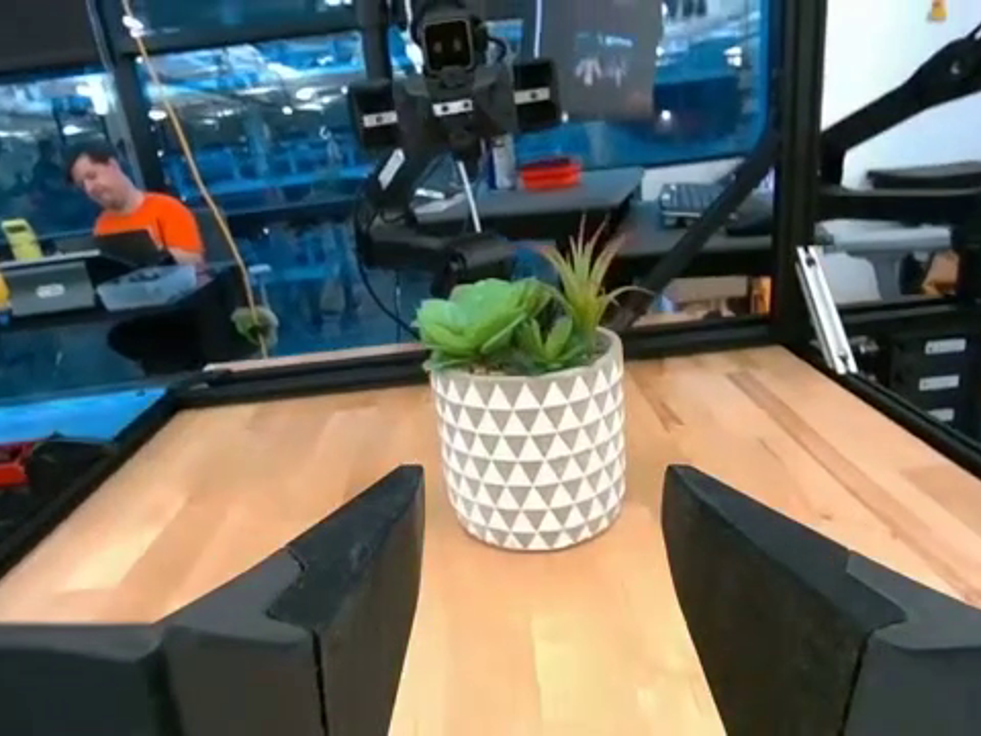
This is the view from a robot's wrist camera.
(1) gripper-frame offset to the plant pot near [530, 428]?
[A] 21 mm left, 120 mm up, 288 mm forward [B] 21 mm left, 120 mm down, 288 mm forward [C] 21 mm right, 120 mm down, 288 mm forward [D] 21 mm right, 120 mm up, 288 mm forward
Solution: C
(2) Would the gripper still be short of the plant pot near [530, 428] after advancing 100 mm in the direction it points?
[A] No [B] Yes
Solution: B
